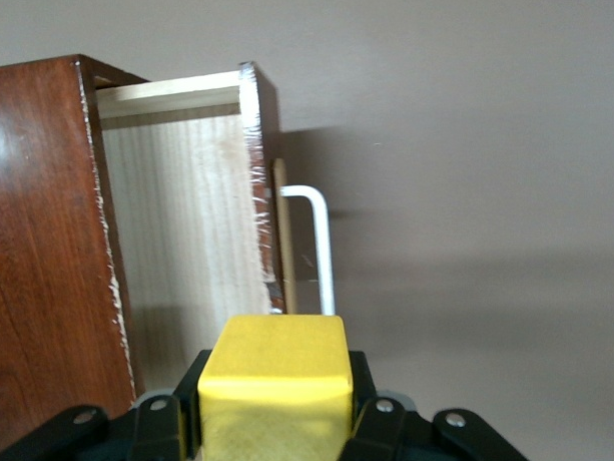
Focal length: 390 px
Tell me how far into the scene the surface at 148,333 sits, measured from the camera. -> It's 13.5 inches away.
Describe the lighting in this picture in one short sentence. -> The lighting is soft and rather dim, with blurry shadows on the grey wall.
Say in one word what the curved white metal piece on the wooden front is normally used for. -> Pulling
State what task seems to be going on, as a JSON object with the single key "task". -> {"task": "holding a yellow block near an open wooden drawer, possibly to put it in or having taken it out"}
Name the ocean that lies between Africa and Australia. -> The Indian Ocean lies between Africa and Australia.
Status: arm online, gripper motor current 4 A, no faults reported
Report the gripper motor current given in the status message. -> 4 A
